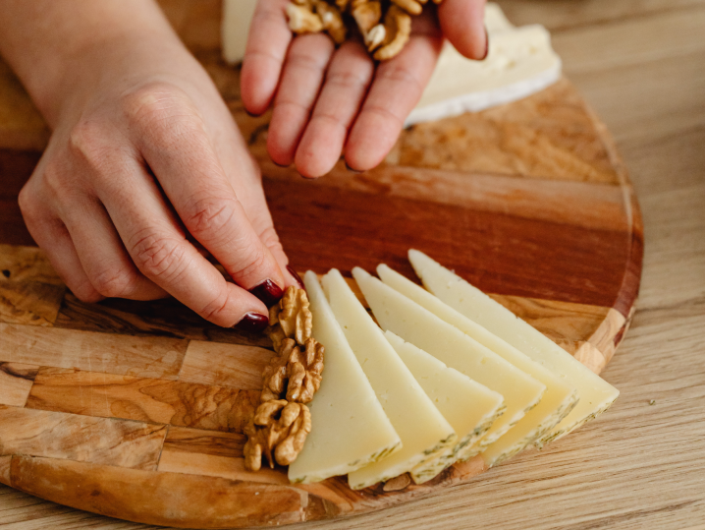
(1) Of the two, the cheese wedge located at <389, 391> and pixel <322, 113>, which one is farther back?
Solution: Pixel <322, 113>
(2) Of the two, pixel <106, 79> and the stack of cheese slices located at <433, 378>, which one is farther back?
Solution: Pixel <106, 79>
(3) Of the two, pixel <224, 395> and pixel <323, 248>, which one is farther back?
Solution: Pixel <323, 248>
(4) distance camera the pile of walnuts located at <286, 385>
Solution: 28.1cm
